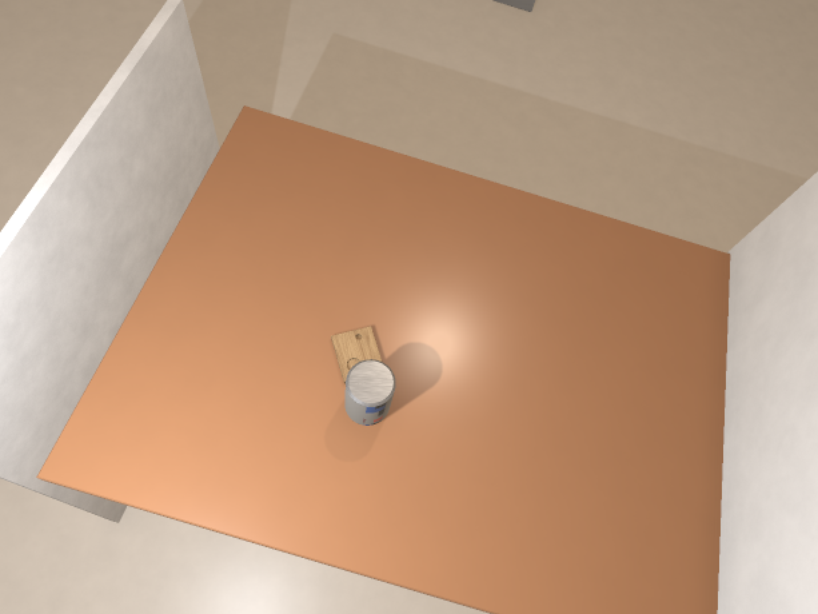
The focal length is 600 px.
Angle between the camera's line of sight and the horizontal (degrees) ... 63
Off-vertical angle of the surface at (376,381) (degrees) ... 90
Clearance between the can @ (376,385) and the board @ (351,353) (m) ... 0.007
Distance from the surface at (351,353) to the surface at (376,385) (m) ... 0.139
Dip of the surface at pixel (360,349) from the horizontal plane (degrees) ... 0
